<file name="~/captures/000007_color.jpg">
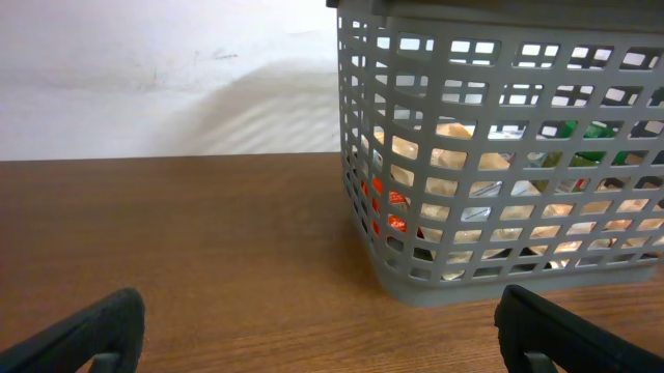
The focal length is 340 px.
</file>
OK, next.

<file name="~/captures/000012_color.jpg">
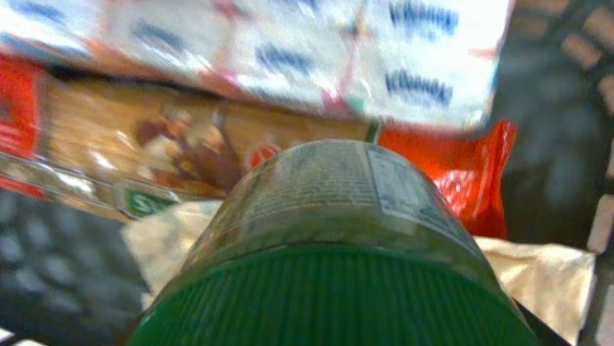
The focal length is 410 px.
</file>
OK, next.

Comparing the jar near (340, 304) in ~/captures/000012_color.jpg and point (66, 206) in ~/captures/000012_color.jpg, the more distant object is point (66, 206) in ~/captures/000012_color.jpg.
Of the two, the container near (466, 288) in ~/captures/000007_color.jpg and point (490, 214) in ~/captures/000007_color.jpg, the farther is the container near (466, 288) in ~/captures/000007_color.jpg.
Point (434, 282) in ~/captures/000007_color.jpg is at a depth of 31.1 centimetres.
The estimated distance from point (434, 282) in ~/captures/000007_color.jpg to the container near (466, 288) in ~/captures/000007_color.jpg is 4.4 centimetres.
